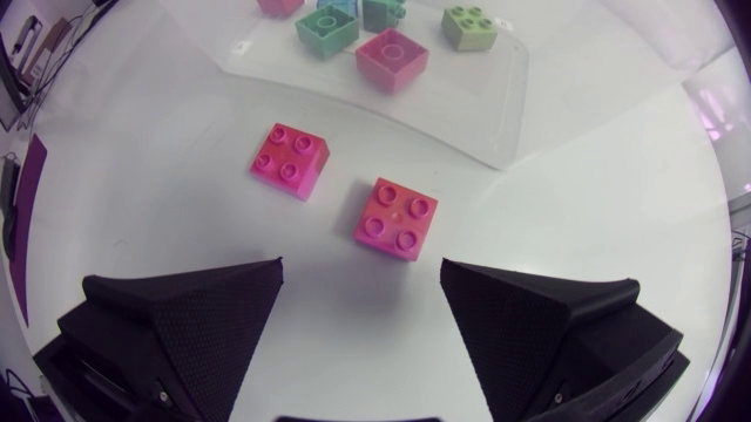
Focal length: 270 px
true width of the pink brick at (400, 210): 3.1 cm.
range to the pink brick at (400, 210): 12.4 cm.
